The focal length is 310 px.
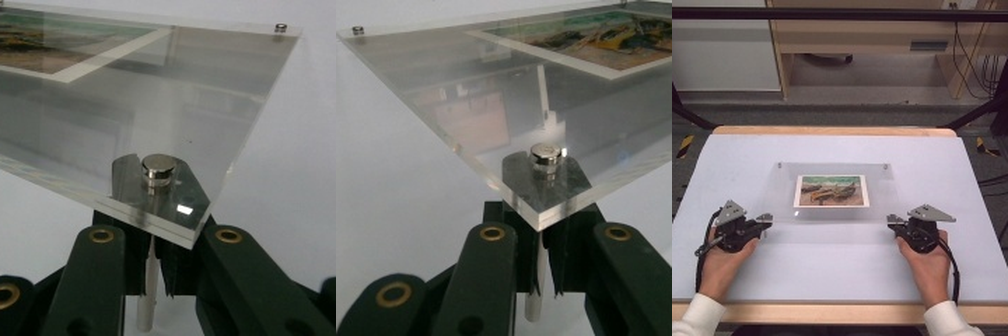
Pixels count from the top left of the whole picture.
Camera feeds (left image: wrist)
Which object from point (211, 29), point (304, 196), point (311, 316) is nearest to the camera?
point (311, 316)

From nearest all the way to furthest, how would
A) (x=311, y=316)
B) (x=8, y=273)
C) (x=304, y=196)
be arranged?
(x=311, y=316)
(x=8, y=273)
(x=304, y=196)

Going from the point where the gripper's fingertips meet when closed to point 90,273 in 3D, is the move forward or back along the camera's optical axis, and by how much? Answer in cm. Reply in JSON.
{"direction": "back", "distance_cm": 5.6}

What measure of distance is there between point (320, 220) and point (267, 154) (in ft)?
0.135

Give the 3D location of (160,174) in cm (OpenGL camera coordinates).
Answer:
(-0.2, -0.2, -8.0)

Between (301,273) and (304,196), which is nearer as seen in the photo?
(301,273)

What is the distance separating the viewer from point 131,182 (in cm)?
8.2

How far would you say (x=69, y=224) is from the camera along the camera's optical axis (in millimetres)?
140

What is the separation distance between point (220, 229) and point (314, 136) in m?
0.121

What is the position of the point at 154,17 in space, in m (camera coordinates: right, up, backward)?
(-0.013, 0.144, -0.292)

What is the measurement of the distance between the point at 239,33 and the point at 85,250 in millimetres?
243

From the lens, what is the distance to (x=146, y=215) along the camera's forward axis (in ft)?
0.240

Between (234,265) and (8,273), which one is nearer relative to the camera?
(234,265)

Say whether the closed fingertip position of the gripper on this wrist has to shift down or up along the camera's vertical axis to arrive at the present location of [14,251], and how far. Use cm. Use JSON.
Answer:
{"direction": "down", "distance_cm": 3.2}

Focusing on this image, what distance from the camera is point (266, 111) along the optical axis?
0.624 ft

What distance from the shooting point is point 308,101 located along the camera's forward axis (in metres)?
0.194

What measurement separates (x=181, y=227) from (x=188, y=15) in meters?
0.270

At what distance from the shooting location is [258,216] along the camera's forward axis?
14.3 centimetres

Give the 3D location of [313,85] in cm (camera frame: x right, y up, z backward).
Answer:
(8.8, 5.1, -20.4)

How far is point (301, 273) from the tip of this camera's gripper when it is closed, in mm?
70

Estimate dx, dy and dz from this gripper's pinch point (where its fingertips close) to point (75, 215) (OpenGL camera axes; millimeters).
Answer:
(-36, -17, -31)

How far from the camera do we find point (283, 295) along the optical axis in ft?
0.181

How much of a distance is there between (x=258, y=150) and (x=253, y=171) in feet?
0.050

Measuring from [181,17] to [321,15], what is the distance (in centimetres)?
11.4

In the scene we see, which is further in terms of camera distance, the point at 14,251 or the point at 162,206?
the point at 14,251

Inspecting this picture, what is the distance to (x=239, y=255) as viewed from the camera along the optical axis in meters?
0.067

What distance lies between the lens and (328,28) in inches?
9.89
